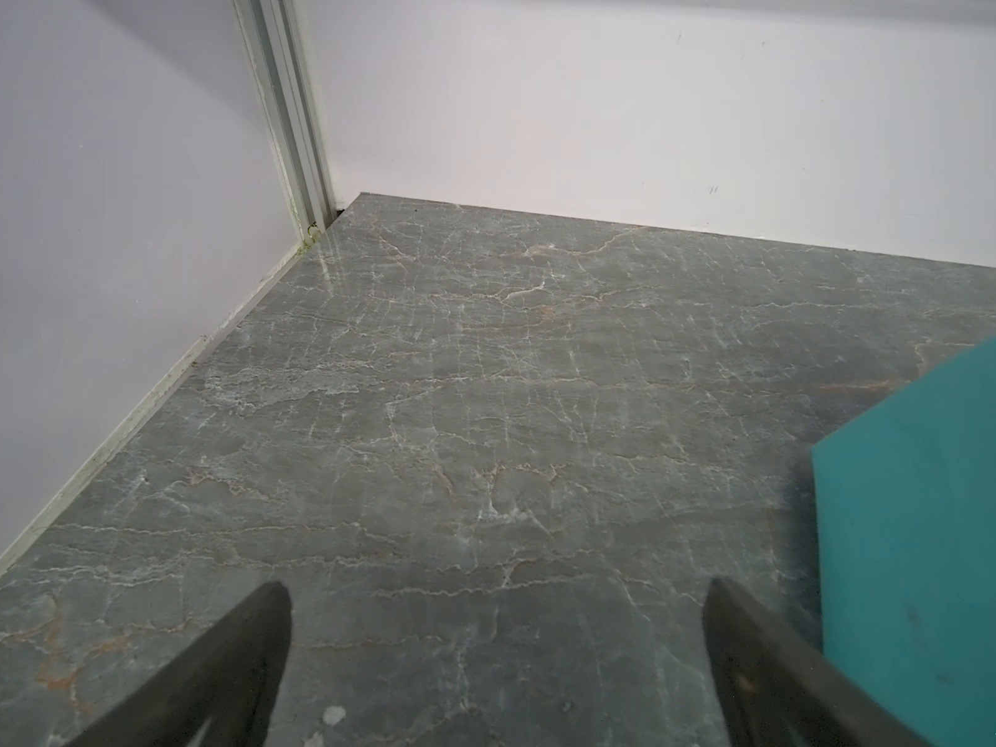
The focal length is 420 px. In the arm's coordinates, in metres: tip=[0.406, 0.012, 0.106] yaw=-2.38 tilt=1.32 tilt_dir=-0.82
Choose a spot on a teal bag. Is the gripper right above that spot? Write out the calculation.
Teal bag: pixel (950, 518)
Going straight down, the gripper lands at: (478, 711)
Offset right in the image ≈ 0.150 m
Offset up in the image ≈ 0.033 m
Image right, in the arm's axes = (cos(yaw), sin(yaw)) = (cos(-2.38), sin(-2.38)) = (-0.724, -0.690)
Image up, in the arm's axes = (-sin(yaw), cos(yaw)) = (0.690, -0.724)
Move = offset right × image right + offset up × image up = 0.150 × (-0.724, -0.690) + 0.033 × (0.690, -0.724) = (-0.086, -0.127) m
New position = tip + move = (0.406, 0.012) + (-0.086, -0.127) = (0.320, -0.115) m
Length of the move = √((-0.086)² + (-0.127)²) = 0.153 m
Lined up (within 0.02 m)? 0.153 ≥ 0.02, so no
